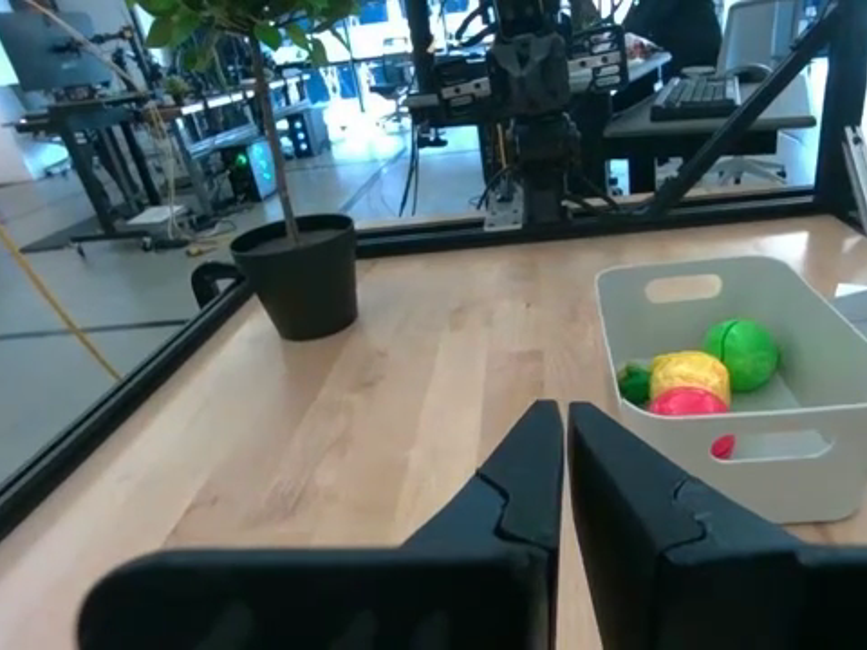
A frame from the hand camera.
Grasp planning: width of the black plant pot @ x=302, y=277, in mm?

94 millimeters

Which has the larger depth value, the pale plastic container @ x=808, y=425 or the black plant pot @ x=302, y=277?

The black plant pot

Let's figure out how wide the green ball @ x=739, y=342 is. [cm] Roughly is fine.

5 centimeters

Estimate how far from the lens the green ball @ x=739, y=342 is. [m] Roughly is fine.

0.40 meters

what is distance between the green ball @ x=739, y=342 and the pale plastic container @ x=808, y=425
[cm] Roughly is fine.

14 centimeters

